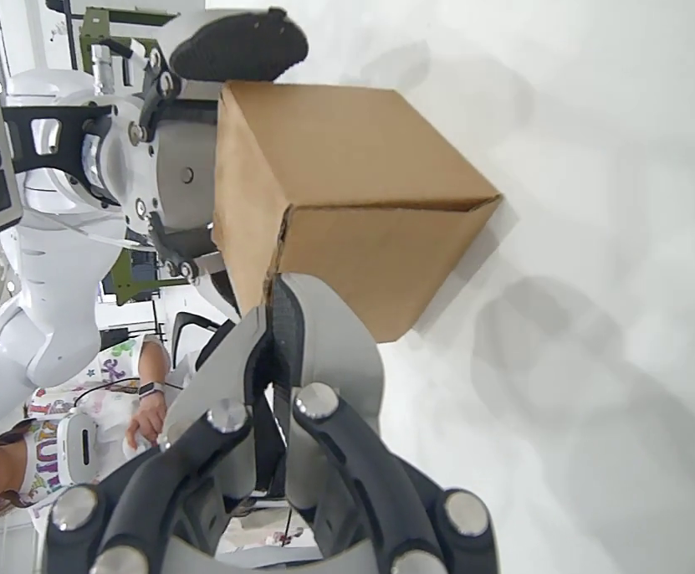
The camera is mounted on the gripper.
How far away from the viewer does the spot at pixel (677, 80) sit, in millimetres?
98 millimetres

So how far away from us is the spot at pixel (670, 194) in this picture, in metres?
0.104 metres

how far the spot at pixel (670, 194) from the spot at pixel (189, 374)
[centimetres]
95.3 centimetres

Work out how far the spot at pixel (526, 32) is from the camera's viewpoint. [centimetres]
13.1 centimetres

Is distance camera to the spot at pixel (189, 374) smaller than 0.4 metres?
no

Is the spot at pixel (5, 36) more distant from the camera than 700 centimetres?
no

